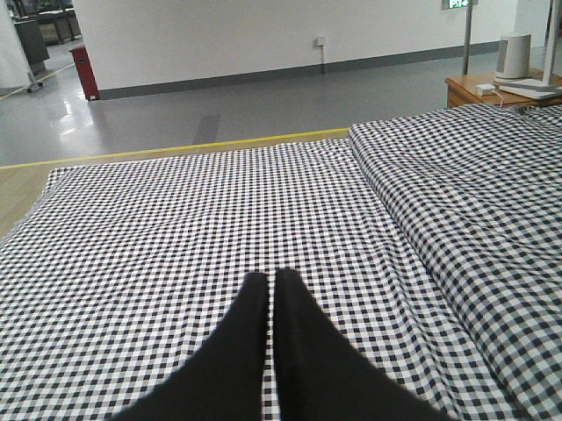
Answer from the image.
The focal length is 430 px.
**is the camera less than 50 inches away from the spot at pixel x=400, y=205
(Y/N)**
Y.

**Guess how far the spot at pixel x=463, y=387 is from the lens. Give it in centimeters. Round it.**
The spot at pixel x=463, y=387 sits 59 centimeters from the camera.

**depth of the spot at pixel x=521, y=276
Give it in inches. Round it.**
Measured from the camera, the spot at pixel x=521, y=276 is 25 inches away.

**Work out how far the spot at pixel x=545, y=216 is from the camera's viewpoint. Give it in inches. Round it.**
The spot at pixel x=545, y=216 is at a depth of 30 inches.

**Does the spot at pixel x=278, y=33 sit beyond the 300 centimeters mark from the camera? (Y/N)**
Y.

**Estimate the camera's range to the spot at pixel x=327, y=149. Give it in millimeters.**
Along the camera's viewing axis, the spot at pixel x=327, y=149 is 1397 millimeters out.

